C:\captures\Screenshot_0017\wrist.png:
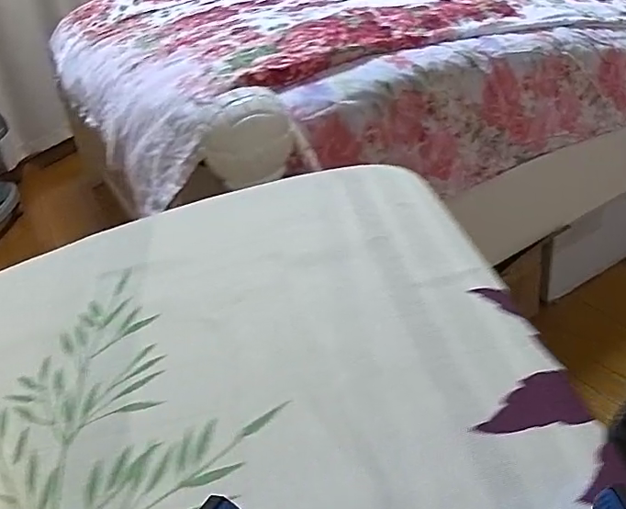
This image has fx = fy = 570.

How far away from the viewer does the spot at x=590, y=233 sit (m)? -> approximately 1.095 meters
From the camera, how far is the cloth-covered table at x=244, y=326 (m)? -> approximately 0.254 meters
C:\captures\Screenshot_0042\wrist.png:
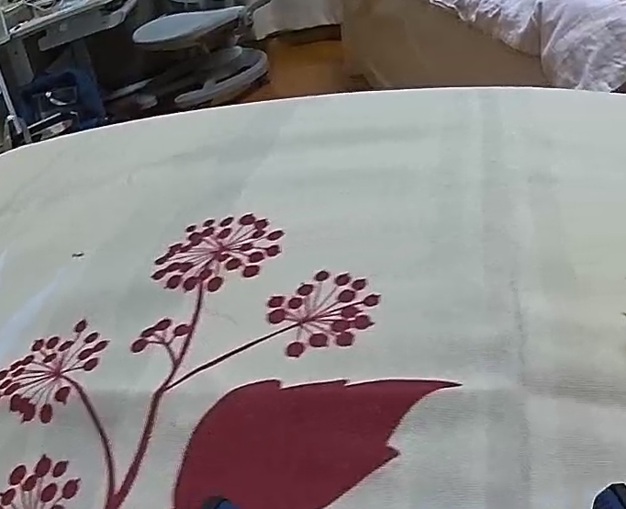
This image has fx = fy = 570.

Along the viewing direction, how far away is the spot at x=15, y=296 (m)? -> approximately 0.251 meters
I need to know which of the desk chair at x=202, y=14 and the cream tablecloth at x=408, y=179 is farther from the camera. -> the desk chair
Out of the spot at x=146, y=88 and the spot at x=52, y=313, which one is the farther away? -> the spot at x=146, y=88
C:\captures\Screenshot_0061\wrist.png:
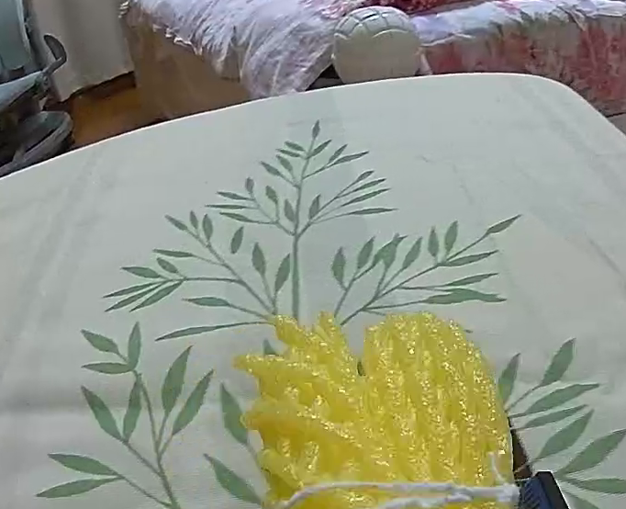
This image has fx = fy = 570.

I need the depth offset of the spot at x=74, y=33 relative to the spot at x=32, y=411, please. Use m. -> approximately 2.298 meters
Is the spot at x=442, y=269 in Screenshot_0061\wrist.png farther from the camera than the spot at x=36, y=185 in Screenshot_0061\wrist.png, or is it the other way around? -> the spot at x=36, y=185 in Screenshot_0061\wrist.png
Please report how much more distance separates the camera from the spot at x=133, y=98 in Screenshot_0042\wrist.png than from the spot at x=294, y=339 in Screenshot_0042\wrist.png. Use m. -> approximately 2.188 meters
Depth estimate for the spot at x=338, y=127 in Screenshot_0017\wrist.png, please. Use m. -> approximately 0.626 meters
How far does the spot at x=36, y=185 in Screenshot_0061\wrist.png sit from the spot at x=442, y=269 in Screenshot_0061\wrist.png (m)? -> approximately 0.287 meters
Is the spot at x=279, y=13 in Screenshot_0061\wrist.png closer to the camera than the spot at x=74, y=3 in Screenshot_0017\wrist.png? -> yes
